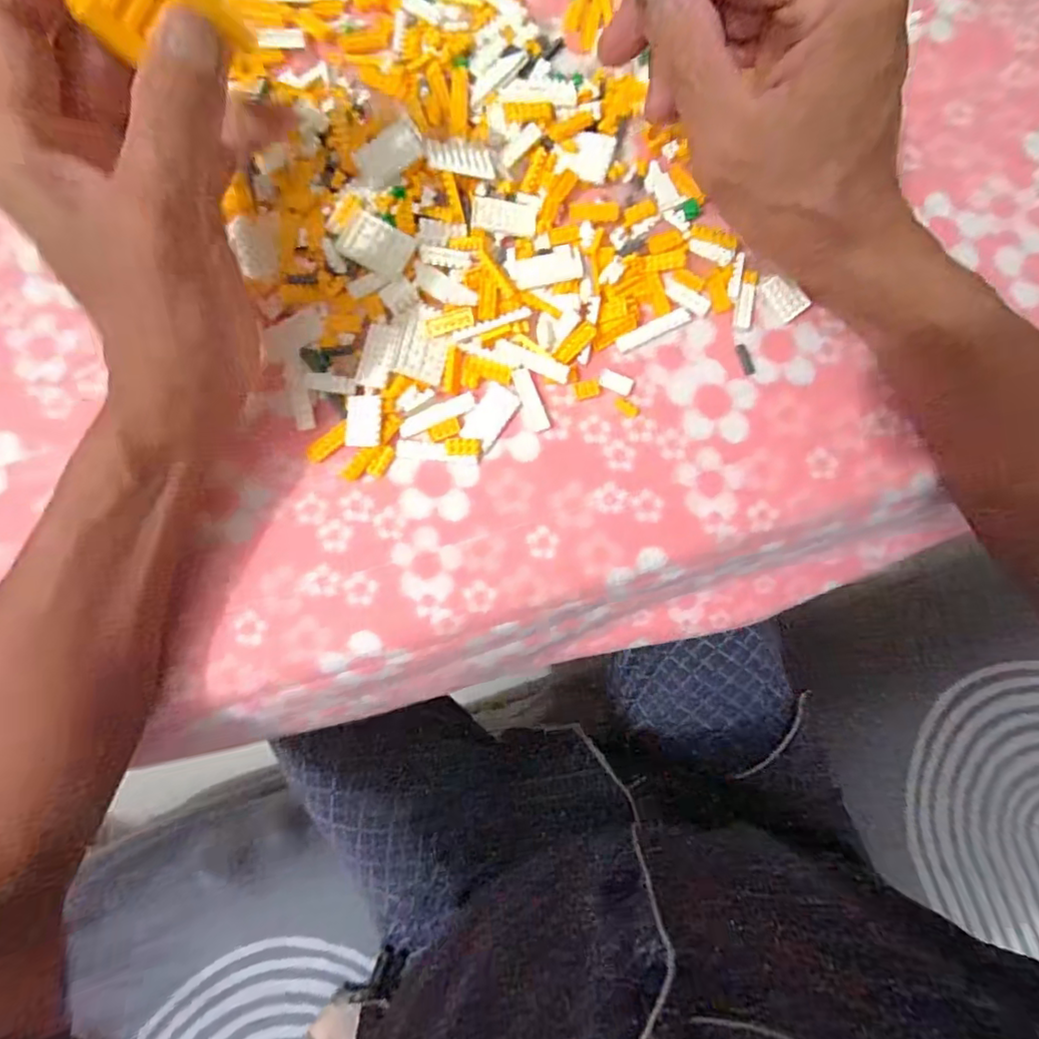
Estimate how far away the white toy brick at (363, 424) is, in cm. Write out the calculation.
Endpoints: (363, 394), (363, 448)
Actual span ~ 2.6 cm
Span in the image = 448 - 394 = 54 px
Focal length ~ 570 px
Depth = focal length * actual span / span in the image = 570 * 2.6 / 54 = 27.4 cm
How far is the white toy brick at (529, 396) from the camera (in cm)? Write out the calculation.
Endpoints: (516, 368), (541, 432)
Actual span ~ 3.4 cm
Span in the image = sqrt((541 - 516)**2 + (432 - 368)**2) = 69 px
Depth = focal length * actual span / span in the image = 570 * 3.4 / 69 = 28.1 cm
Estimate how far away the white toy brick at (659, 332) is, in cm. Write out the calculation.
Endpoints: (617, 348), (689, 312)
Actual span ~ 4.1 cm
Span in the image = sqrt((689 - 617)**2 + (348 - 312)**2) = 80 px
Depth = focal length * actual span / span in the image = 570 * 4.1 / 80 = 29.2 cm
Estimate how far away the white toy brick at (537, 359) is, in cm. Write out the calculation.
Endpoints: (496, 343), (568, 377)
Actual span ~ 3.9 cm
Span in the image = sqrt((568 - 496)**2 + (377 - 343)**2) = 80 px
Depth = focal length * actual span / span in the image = 570 * 3.9 / 80 = 27.8 cm
